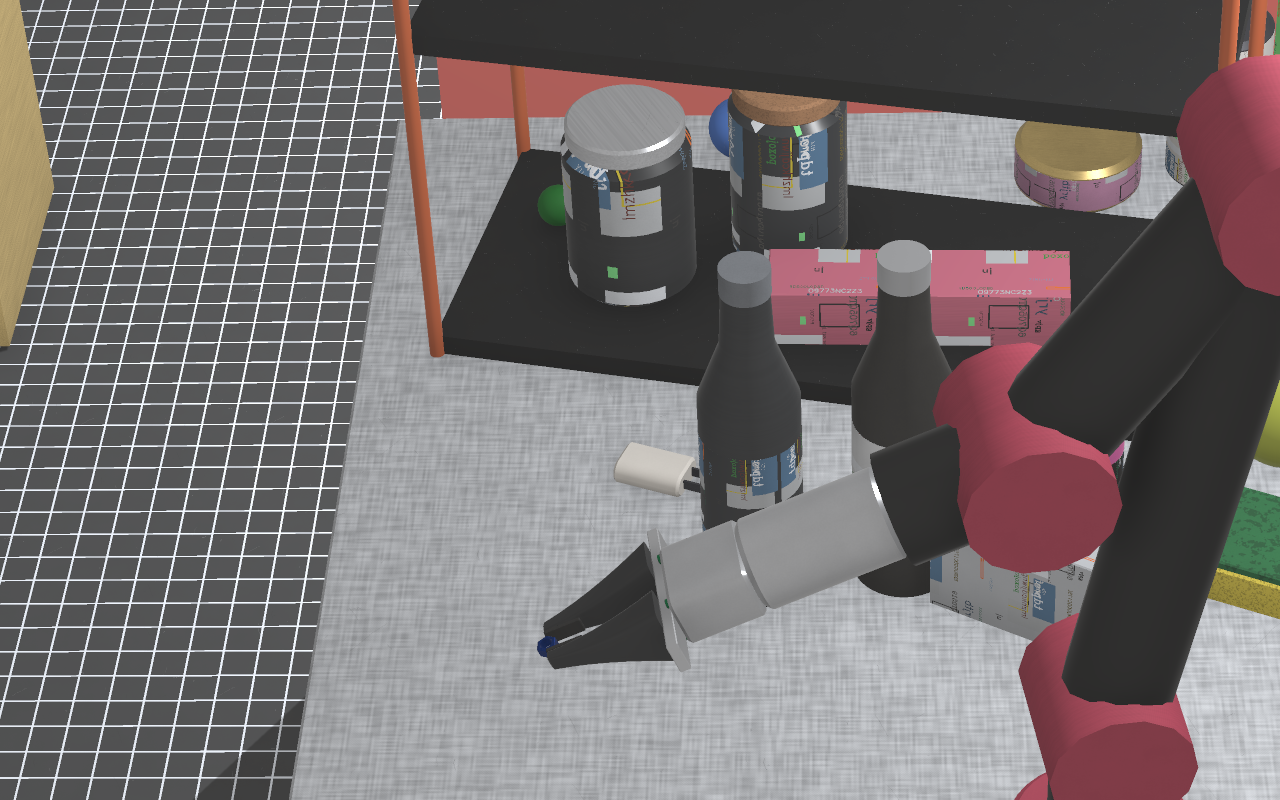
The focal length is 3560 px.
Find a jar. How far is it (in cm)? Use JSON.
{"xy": [628, 195], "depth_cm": 223.9}
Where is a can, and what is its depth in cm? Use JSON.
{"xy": [1076, 165], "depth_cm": 236.6}
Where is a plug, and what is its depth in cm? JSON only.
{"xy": [656, 470], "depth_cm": 217.7}
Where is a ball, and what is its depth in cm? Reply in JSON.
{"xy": [552, 205], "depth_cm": 235.6}
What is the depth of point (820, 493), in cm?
174.4
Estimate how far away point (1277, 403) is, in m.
2.13
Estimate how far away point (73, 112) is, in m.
3.70
